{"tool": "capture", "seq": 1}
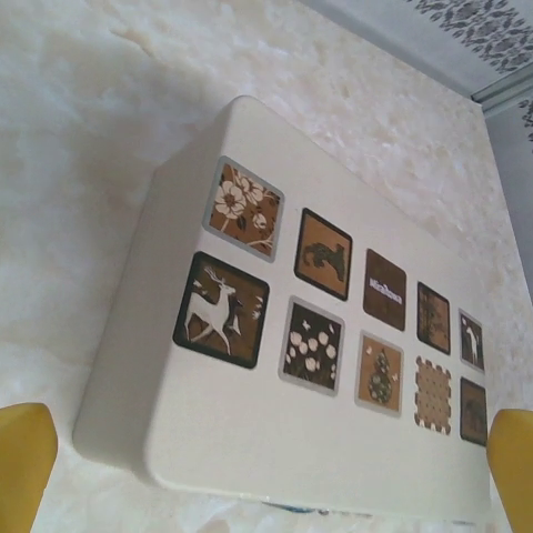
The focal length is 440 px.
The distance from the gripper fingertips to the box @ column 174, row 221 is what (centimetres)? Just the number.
13.2
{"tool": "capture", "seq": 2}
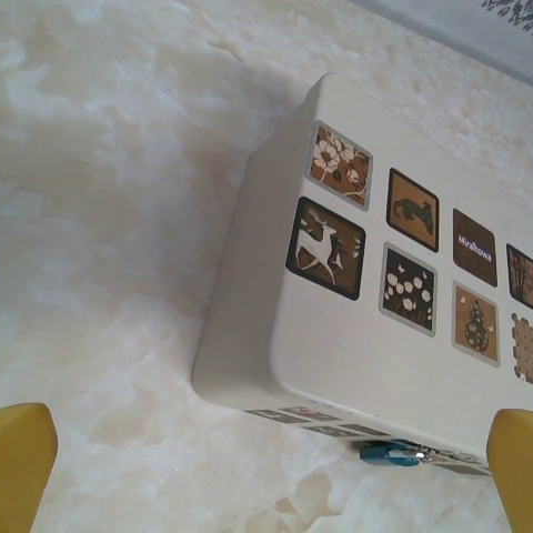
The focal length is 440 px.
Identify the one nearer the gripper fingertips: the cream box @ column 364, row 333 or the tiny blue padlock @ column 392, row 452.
cream box
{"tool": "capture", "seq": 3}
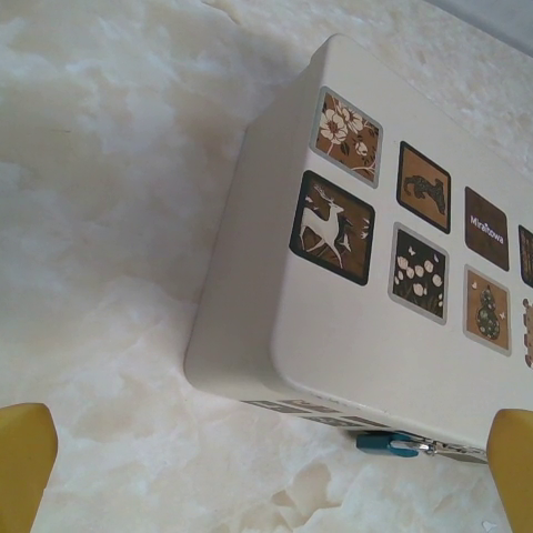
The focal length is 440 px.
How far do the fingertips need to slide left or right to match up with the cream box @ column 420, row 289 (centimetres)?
right 6.7
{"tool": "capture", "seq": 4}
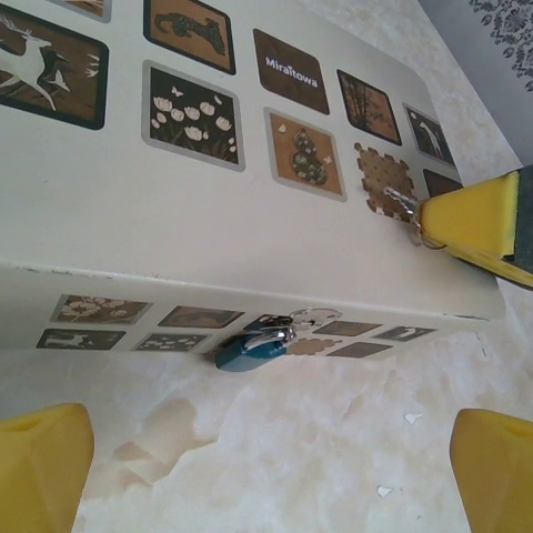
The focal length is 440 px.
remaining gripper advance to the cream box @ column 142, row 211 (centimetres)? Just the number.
5.5
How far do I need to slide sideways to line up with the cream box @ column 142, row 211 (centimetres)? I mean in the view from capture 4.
left 3.8
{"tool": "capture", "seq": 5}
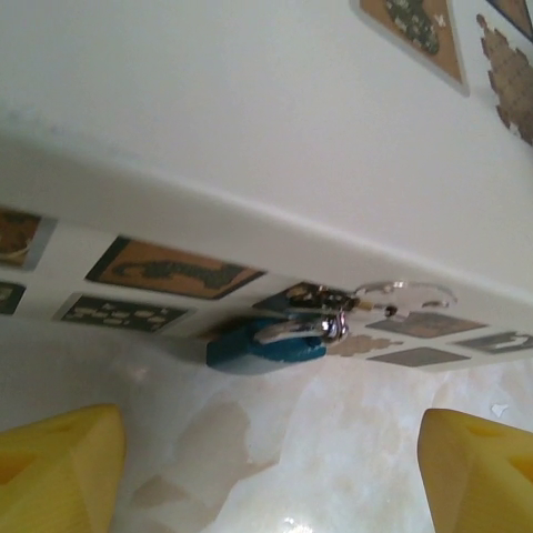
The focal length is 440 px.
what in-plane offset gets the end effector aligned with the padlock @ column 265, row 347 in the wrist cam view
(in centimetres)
left 0.2, up 0.8
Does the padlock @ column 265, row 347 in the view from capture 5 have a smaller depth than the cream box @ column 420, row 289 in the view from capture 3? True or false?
True
